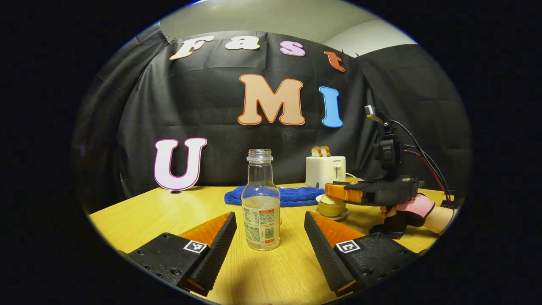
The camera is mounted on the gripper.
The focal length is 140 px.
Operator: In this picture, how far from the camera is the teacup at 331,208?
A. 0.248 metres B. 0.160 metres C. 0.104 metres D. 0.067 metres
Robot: A
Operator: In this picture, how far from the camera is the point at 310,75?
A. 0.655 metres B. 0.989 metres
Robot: A
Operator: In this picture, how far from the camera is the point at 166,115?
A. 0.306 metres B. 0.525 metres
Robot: B
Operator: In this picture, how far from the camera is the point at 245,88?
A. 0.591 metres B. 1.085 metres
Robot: A
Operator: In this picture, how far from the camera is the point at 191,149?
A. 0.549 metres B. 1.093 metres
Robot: A
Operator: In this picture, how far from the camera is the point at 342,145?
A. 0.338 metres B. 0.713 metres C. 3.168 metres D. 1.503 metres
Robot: B
